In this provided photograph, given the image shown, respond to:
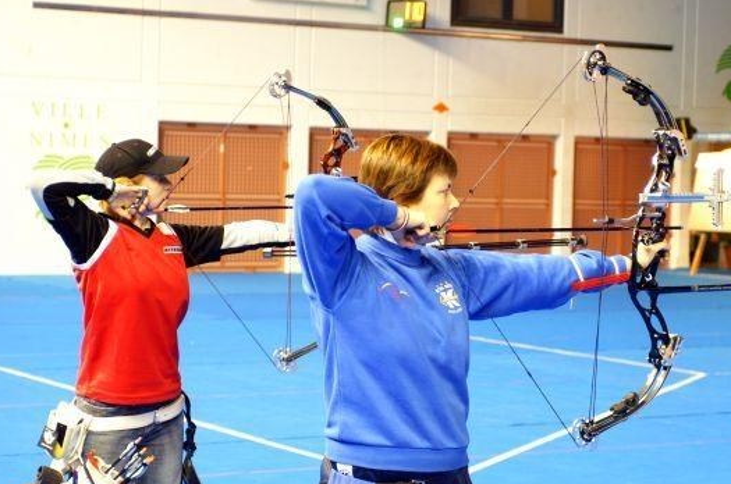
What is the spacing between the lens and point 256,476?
6.57 meters

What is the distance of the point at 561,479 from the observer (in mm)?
6684

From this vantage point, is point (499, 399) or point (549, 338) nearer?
point (499, 399)

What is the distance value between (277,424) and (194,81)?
36.6ft

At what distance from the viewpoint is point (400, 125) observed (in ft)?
64.6

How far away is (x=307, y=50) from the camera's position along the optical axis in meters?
19.0

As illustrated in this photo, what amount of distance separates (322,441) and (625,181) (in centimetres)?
1463

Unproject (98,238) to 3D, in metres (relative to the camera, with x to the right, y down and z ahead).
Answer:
(-0.80, -0.01, 4.07)

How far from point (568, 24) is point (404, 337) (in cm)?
1807

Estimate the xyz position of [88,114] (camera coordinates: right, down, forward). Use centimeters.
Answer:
(-365, -168, 1787)

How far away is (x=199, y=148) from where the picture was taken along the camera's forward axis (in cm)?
1867

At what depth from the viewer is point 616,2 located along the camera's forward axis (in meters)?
20.9

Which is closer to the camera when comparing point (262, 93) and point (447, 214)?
point (447, 214)

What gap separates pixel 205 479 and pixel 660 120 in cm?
306

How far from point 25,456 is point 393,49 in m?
13.4

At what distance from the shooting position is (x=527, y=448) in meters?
7.39

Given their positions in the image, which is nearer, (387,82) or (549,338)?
(549,338)

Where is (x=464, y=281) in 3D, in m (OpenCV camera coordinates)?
(0.24, 0.10, 3.32)

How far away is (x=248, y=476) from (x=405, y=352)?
3630 millimetres

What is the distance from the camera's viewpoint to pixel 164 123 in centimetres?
1847

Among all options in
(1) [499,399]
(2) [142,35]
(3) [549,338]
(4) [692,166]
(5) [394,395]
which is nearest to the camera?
(5) [394,395]

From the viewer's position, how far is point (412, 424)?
3.11 m

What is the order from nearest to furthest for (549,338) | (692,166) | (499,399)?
(499,399) → (549,338) → (692,166)
